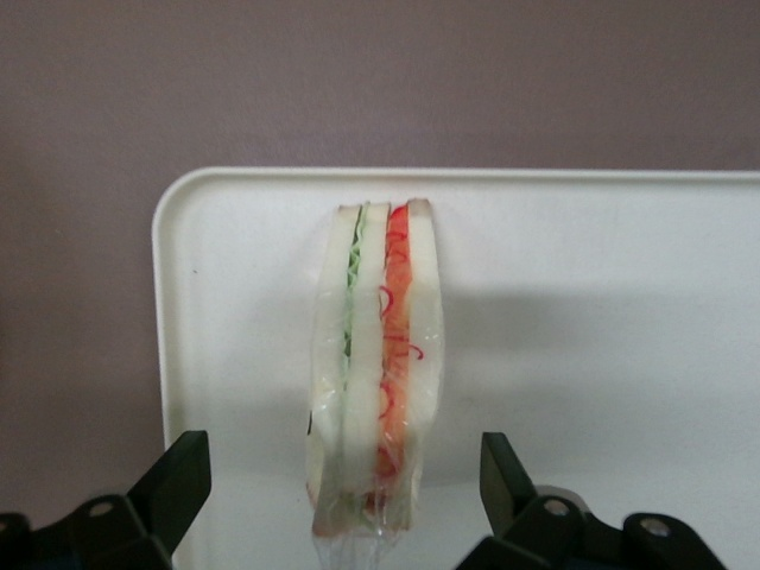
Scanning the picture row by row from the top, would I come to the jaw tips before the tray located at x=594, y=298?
no

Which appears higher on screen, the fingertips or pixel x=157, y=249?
pixel x=157, y=249

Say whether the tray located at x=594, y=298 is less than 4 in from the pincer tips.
no

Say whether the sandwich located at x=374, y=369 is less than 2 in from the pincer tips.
yes

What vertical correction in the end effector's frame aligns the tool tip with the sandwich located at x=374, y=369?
up 0.9 in

